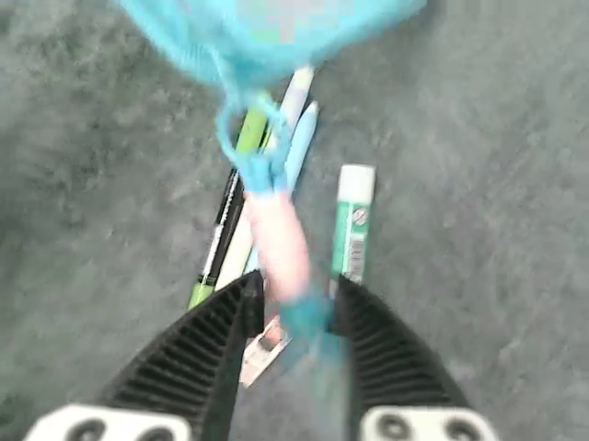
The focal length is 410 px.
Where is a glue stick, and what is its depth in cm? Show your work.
Position in the image: (352, 224)
Edge pixels: (335, 220), (369, 224)
Span in pixels = √((369 - 335)² + (224 - 220)²) = 34 px
True span ≈ 2.3 cm
Depth = focal length · true span / span in pixels = 410 · 2.3 / 34 = 27.7 cm
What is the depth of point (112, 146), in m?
0.24
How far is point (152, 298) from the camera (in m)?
0.24
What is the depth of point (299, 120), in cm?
26.1
